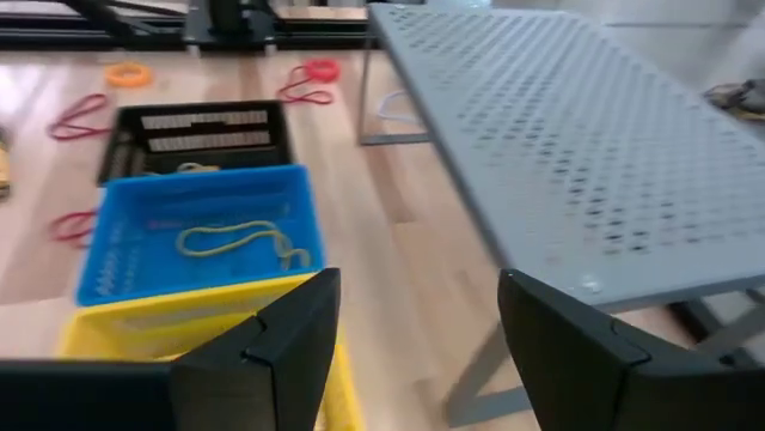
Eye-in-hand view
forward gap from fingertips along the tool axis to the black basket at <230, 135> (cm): 31.6
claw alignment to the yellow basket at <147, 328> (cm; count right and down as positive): (-16.0, 9.7)
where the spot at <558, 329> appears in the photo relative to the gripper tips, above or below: below
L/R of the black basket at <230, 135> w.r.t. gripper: left
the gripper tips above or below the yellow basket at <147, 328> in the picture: above
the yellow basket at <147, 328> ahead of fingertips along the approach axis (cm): 10.8
